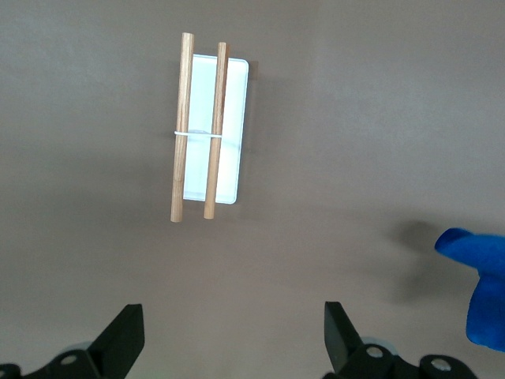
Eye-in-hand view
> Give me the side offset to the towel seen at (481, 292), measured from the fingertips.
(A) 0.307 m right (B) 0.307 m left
A
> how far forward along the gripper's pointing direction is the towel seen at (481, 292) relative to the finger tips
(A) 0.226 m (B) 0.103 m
A
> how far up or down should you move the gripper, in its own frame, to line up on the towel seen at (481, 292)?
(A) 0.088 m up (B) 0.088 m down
B
